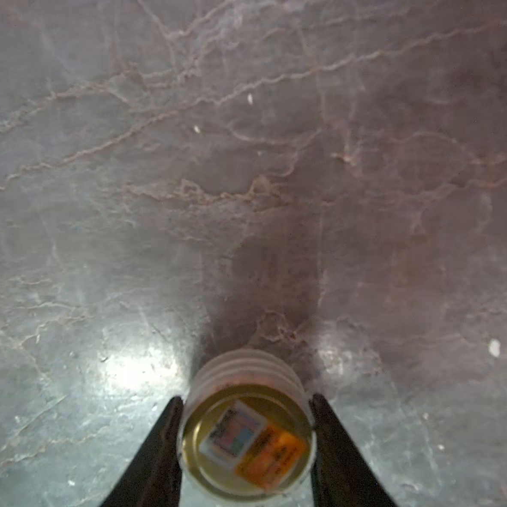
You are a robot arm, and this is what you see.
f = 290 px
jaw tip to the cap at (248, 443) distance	1.7cm
